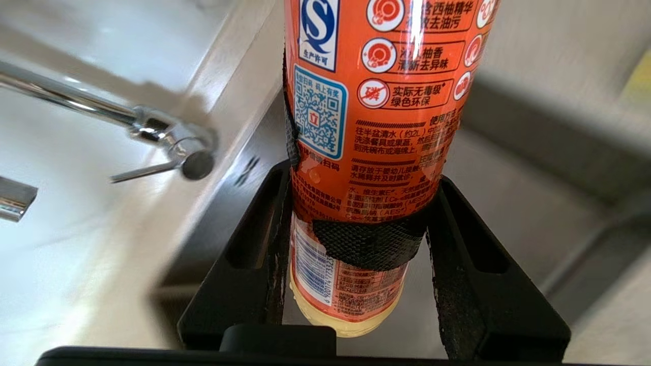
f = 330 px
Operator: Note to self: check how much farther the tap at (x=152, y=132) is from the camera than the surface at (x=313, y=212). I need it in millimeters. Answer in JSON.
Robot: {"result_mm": 291}
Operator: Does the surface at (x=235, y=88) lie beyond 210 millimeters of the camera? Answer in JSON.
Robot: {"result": true}
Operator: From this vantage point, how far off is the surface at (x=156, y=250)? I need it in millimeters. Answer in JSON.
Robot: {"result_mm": 520}
